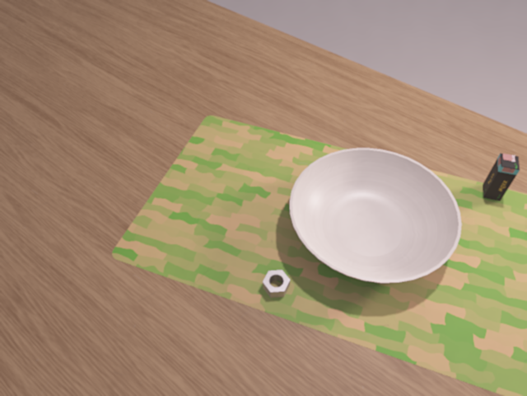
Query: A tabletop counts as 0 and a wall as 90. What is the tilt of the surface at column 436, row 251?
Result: 47 deg
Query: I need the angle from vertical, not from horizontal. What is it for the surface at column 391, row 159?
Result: 30 deg
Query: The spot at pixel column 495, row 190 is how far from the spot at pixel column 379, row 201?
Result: 14.4 cm
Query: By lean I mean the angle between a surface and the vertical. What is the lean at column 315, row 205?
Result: 55 deg
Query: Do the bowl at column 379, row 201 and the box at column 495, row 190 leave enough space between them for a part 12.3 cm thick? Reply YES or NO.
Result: NO
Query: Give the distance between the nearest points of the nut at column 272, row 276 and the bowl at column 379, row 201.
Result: 3.8 cm
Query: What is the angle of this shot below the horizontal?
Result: 51 deg
